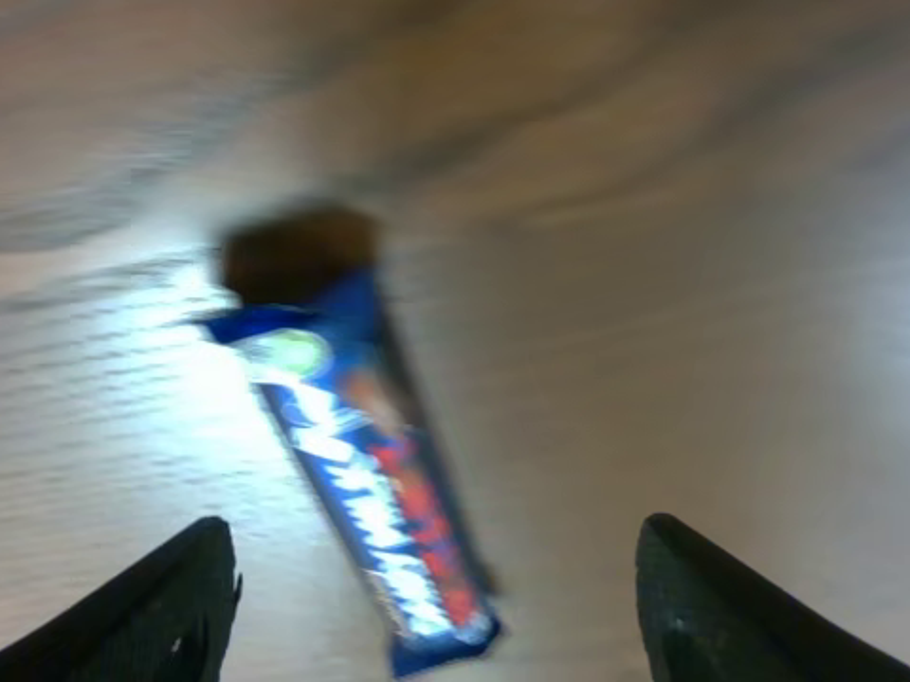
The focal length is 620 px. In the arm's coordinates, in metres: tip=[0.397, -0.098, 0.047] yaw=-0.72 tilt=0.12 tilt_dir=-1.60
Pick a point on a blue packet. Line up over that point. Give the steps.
Blue packet: pixel (317, 347)
Going straight down, the gripper lands at: (410, 362)
Error right in the image: about -0.020 m
Error up in the image: about 0.013 m
Image right, in the arm's axes = (cos(yaw), sin(yaw)) = (cos(-0.72), sin(-0.72)) = (0.752, -0.659)
Image up, in the arm's axes = (-sin(yaw), cos(yaw)) = (0.659, 0.752)
Move = error right * image right + error up * image up = -0.020 * (0.752, -0.659) + 0.013 * (0.659, 0.752) = (-0.006, 0.023) m
New position = tip + move = (0.397, -0.098) + (-0.006, 0.023) = (0.391, -0.075) m
Distance to move = sqrt((-0.006)^2 + 0.023^2) = 0.024 m
Lined up already (within 0.02 m)? 0.024 >= 0.02, so no
